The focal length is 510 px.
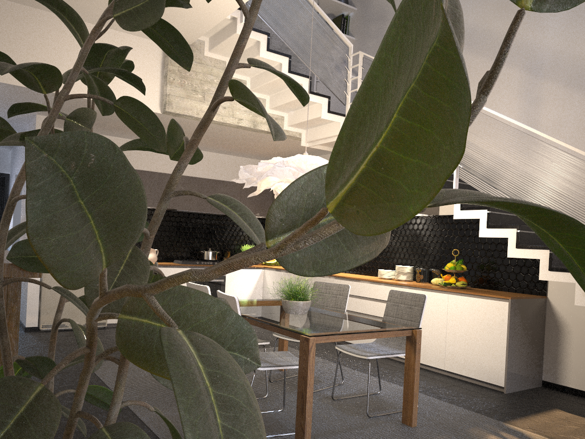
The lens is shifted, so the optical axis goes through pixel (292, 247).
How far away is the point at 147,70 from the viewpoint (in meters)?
5.85

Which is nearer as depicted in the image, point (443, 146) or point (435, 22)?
point (435, 22)

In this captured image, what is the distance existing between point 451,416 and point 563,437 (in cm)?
77

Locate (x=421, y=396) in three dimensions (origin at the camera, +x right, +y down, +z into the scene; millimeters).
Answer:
(1119, 1294, 4376)

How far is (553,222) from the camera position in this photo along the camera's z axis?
0.46 metres

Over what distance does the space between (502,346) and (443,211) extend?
76.4 inches

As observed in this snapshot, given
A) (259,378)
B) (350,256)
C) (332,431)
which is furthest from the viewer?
(259,378)

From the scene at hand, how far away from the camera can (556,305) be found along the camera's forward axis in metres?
4.91

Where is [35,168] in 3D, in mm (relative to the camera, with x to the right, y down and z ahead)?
(-181, -55, 357)

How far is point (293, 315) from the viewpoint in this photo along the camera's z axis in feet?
12.8

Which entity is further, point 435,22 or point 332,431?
point 332,431

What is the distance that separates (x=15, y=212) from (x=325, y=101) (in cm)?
564

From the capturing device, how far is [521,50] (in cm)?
531

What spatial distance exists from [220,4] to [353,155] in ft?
16.7

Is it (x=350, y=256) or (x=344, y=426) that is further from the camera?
(x=344, y=426)

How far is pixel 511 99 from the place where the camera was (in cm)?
540

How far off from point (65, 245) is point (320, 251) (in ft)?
0.76

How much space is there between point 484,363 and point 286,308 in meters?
2.15

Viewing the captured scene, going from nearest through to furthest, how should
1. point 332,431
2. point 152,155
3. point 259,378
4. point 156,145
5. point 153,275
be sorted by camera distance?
point 156,145
point 153,275
point 332,431
point 259,378
point 152,155

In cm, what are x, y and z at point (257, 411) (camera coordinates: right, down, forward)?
(-3, 15, 46)

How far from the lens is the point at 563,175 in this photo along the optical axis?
395 centimetres

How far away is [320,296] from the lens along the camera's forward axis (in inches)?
192

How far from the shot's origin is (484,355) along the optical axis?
484 centimetres
